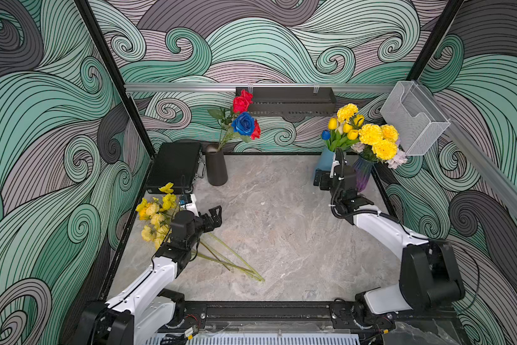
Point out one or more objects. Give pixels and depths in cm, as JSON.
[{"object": "black cylindrical vase", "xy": [215, 158], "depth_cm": 98.9}, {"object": "yellow ranunculus stem", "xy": [168, 200], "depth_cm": 96.9}, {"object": "yellow tulip bouquet", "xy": [342, 133], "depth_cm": 89.2}, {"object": "black base rail", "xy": [200, 316], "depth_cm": 74.3}, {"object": "yellow carnation bouquet", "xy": [377, 143], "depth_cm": 77.5}, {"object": "black hanging tray", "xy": [294, 104], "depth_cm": 96.3}]
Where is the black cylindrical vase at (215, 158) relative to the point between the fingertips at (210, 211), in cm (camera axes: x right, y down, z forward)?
-0.1, -20.8, 12.4
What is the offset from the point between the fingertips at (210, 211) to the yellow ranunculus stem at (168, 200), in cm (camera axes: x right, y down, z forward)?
-19.7, -2.9, 10.4
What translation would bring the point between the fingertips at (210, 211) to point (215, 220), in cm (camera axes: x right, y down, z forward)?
3.3, 1.6, -9.2
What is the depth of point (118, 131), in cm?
97.5
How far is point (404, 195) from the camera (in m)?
1.010
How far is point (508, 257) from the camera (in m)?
0.607
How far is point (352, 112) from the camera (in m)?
0.753
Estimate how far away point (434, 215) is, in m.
0.850
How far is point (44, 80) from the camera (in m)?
0.618
